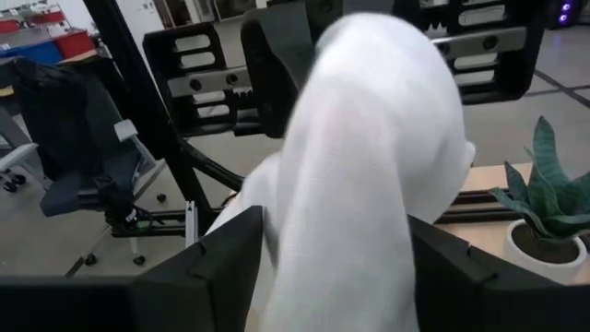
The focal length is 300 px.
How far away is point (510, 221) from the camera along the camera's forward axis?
0.581m

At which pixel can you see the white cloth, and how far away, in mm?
(369, 166), 79 mm

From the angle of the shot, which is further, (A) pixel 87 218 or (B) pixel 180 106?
(A) pixel 87 218

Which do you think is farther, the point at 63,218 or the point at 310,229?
the point at 63,218

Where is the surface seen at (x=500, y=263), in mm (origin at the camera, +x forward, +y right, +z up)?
(65, 45, -21)

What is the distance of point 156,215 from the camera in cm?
80.2

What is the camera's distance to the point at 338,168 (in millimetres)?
79

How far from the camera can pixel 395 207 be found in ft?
0.258

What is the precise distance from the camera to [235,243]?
0.249 feet

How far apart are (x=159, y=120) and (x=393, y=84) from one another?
542 millimetres

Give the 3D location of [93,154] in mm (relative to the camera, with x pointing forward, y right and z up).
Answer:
(743, -503, 33)

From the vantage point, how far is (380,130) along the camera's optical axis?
8.2 cm

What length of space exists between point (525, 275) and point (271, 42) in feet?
0.380

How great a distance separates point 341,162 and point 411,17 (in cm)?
9.8

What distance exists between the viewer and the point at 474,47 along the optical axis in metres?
0.139

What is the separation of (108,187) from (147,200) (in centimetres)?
189.5

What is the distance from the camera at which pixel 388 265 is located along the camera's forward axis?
7.8cm

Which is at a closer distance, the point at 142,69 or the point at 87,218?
the point at 142,69
